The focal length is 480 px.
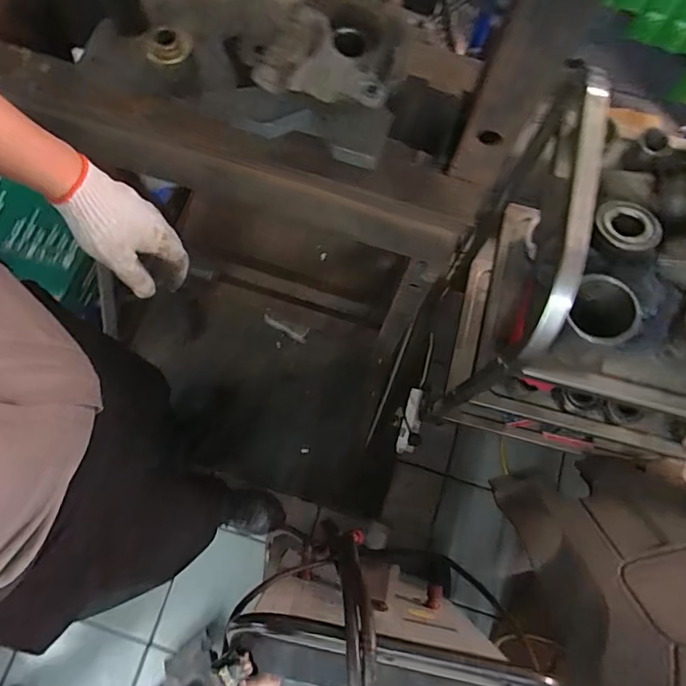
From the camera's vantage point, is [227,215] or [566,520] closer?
[566,520]

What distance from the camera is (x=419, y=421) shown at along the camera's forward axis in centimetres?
132.4

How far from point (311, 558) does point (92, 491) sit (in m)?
0.501

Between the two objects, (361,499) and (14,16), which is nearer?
(14,16)

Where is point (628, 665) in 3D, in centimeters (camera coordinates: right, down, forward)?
(51.5, 58.2, 86.5)

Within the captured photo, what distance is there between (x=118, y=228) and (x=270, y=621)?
43.9cm

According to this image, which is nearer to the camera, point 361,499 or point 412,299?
point 412,299

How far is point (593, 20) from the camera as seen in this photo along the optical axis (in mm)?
1231

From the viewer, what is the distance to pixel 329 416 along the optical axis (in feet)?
4.413

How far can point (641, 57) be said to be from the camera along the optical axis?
1356 millimetres

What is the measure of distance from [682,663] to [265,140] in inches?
42.45

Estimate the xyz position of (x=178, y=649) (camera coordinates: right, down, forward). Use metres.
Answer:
(-0.403, 0.754, 1.178)

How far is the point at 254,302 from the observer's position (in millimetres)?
1348

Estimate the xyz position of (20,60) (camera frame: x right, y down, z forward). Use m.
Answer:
(-0.388, -0.339, 0.577)

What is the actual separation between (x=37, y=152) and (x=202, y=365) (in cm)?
98.8

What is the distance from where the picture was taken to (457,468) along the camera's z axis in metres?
1.305

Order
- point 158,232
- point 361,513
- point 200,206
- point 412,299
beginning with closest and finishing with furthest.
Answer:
point 158,232 < point 412,299 < point 361,513 < point 200,206

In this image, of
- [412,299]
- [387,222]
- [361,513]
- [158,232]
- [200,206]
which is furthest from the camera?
[200,206]

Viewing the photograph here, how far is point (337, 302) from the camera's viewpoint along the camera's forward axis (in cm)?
133.6

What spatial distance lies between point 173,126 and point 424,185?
12.19 inches

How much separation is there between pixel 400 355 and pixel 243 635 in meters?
0.838

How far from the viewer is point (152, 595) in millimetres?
1259

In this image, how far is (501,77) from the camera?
0.413m
